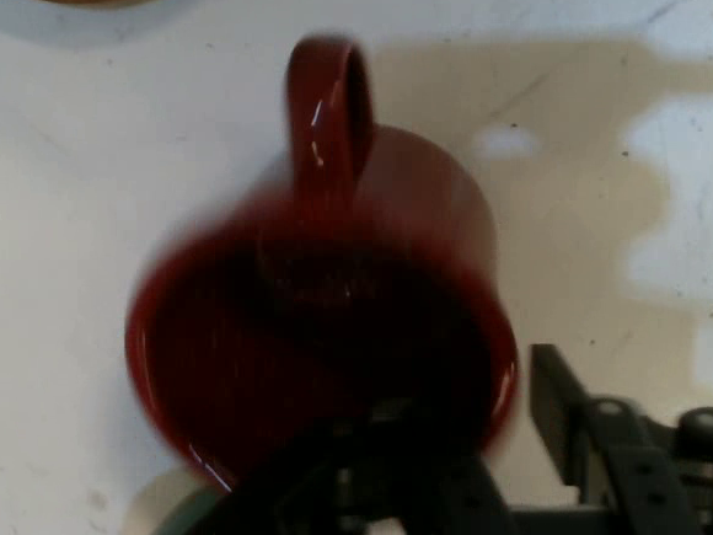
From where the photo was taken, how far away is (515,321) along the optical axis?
265mm

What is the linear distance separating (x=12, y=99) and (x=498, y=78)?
0.183m

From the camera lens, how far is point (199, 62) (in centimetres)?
26.8

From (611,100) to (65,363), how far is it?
23.3 centimetres

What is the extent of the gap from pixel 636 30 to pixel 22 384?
0.894ft

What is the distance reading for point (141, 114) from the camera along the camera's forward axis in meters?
0.277

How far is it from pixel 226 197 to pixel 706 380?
18.1 centimetres

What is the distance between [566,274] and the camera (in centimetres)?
25.8

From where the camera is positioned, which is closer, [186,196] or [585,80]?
[585,80]

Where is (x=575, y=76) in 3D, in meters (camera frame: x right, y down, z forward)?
(0.071, -0.062, 0.242)

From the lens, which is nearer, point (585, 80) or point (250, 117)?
point (585, 80)

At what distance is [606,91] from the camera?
0.242 meters

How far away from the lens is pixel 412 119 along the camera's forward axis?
0.256 meters

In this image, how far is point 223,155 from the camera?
274mm

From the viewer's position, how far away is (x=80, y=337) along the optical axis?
1.001ft

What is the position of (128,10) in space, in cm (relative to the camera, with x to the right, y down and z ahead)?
(-8.2, -9.3, 26.9)

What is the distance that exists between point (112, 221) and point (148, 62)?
6.3 cm

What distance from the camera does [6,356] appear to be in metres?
0.315

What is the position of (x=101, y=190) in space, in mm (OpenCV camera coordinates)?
(-98, -30, 288)

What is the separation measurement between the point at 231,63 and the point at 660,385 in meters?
0.188
